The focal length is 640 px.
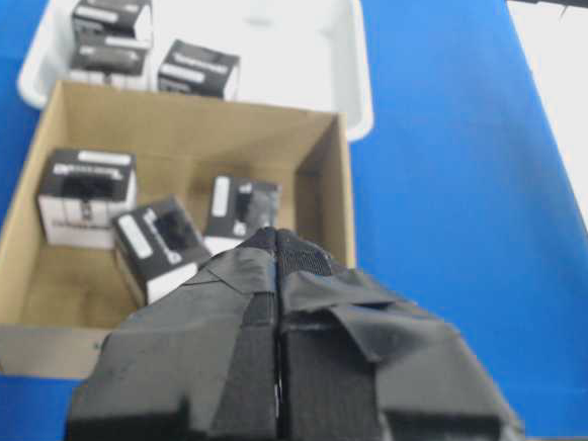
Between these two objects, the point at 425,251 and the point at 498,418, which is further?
the point at 425,251

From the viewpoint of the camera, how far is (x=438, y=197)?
576 mm

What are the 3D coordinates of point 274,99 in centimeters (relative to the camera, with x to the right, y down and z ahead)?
(-1.9, -11.7, 62.3)

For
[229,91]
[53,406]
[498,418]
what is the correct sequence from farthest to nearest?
[229,91]
[53,406]
[498,418]

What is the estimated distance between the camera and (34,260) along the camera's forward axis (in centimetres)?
45.9

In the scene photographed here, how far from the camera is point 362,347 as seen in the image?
3.53 inches

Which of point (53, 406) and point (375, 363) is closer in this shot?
point (375, 363)

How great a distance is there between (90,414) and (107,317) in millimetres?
383

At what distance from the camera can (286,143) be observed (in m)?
0.54

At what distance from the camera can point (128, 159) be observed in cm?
47.4

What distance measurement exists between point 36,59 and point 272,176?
0.749 ft

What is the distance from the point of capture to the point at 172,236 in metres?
0.44

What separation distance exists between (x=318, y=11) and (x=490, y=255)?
0.33m

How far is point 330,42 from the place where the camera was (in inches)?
27.29

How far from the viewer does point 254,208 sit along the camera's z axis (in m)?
0.47

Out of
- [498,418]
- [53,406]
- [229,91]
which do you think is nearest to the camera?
[498,418]

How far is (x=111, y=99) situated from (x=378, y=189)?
0.779 ft

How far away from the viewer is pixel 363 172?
0.58 m

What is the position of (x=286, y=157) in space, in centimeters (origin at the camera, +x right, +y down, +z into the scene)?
(-0.6, -5.5, 55.5)

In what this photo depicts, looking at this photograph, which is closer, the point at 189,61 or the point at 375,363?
the point at 375,363

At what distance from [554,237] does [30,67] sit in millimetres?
476

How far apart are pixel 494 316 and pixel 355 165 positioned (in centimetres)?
18.0

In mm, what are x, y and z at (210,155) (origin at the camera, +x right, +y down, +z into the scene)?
(-72, -56, 552)
